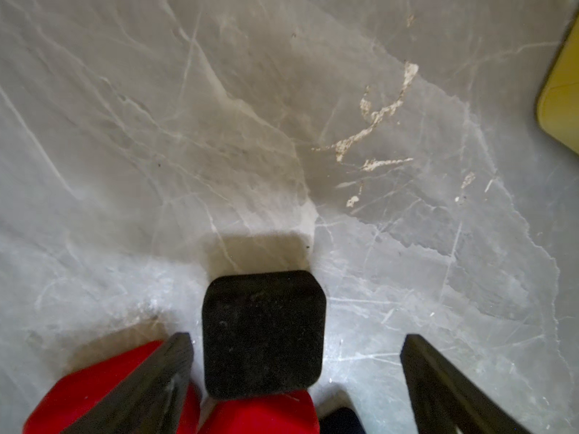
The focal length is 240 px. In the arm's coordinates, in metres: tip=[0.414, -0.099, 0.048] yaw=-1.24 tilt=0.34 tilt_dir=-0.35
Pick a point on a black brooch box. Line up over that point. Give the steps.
Black brooch box: pixel (262, 335)
Where the gripper would land: (284, 314)
Error right in the image ≈ -0.010 m
Error up in the image ≈ -0.008 m
Image right, in the arm's axes = (cos(yaw), sin(yaw)) = (cos(-1.24), sin(-1.24)) = (0.325, -0.946)
Image up, in the arm's axes = (-sin(yaw), cos(yaw)) = (0.946, 0.325)
Move = error right × image right + error up × image up = -0.010 × (0.325, -0.946) + (-0.008) × (0.946, 0.325) = (-0.011, 0.007) m
Target = tip + move = (0.414, -0.099) + (-0.011, 0.007) = (0.403, -0.092) m
Distance to move = √((-0.011)² + 0.007²) = 0.013 m
Lined up already (within 0.02 m)? 0.013 < 0.02, so yes
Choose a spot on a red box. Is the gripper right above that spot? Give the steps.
Red box: pixel (258, 417)
Where the gripper would land: (284, 314)
Error right in the image ≈ -0.014 m
Error up in the image ≈ -0.056 m
Image right, in the arm's axes = (cos(yaw), sin(yaw)) = (cos(-1.24), sin(-1.24)) = (0.325, -0.946)
Image up, in the arm's axes = (-sin(yaw), cos(yaw)) = (0.946, 0.325)
Move = error right × image right + error up × image up = -0.014 × (0.325, -0.946) + (-0.056) × (0.946, 0.325) = (-0.058, -0.005) m
Target = tip + move = (0.414, -0.099) + (-0.058, -0.005) = (0.356, -0.104) m
Distance to move = √((-0.058)² + (-0.005)²) = 0.058 m
Lined up (within 0.02 m)? 0.058 ≥ 0.02, so no
